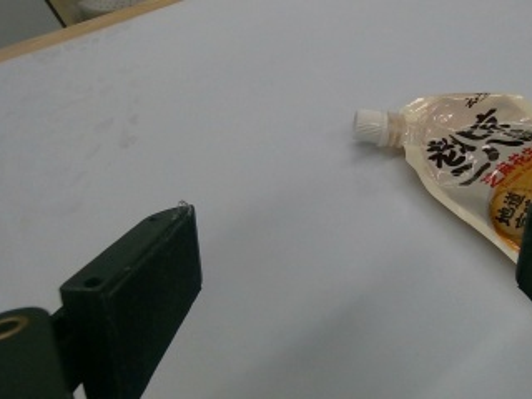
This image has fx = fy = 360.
The white cap at (371, 132) is approximately 1.8 cm in width.
The depth at the white cap at (371, 132) is 19.7 cm.
